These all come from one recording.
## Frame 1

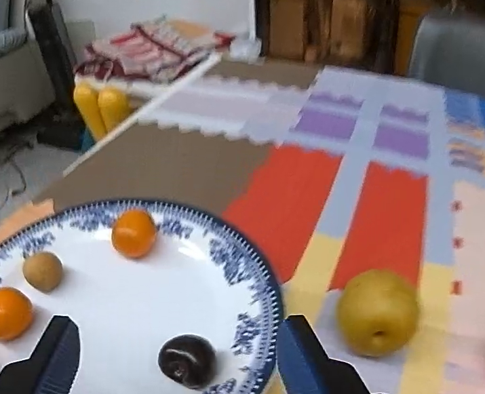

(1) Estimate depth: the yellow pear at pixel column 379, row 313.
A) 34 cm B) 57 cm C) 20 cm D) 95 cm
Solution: C
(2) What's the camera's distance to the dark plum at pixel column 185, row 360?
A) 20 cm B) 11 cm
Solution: A
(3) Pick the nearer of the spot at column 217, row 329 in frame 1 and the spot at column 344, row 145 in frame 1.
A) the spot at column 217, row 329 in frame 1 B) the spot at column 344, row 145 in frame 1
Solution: A
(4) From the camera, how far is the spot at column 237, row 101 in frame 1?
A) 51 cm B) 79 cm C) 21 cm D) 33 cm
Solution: A
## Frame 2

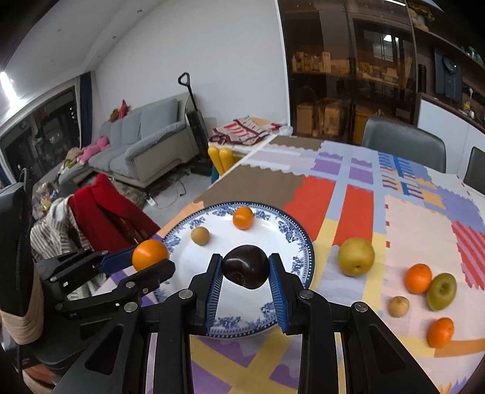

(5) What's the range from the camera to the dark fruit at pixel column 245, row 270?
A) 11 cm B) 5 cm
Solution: A
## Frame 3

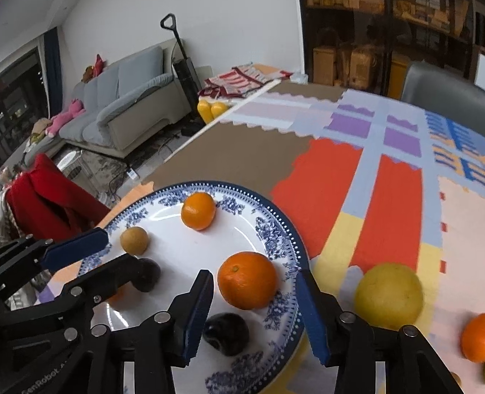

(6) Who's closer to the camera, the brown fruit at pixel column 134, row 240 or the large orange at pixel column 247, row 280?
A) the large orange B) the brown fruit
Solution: A
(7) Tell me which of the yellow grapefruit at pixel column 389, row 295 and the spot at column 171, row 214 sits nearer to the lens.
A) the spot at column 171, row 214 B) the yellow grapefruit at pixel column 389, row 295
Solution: B
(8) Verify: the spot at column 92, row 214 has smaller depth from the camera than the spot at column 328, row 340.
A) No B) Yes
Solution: A
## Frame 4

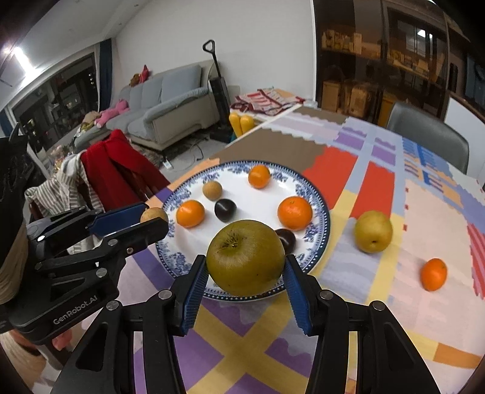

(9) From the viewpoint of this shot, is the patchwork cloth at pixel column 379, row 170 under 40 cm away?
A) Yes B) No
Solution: A
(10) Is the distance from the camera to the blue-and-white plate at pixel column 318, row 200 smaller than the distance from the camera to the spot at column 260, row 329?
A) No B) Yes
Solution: A
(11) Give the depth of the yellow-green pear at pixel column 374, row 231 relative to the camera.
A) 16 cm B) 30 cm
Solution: A
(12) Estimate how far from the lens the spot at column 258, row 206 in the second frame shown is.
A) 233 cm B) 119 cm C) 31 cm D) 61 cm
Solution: C
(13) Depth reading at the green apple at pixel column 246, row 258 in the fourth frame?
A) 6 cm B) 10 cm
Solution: B
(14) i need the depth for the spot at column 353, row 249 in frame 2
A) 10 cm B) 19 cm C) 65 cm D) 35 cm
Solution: B
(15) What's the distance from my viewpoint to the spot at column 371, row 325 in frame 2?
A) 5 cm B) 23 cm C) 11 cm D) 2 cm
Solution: A
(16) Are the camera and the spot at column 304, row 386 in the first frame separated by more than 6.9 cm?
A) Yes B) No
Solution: A
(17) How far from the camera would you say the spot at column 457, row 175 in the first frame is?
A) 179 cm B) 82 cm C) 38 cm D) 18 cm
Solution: C
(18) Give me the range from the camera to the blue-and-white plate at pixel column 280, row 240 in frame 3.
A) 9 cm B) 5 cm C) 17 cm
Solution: C
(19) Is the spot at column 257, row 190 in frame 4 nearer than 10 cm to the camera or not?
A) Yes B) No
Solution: B
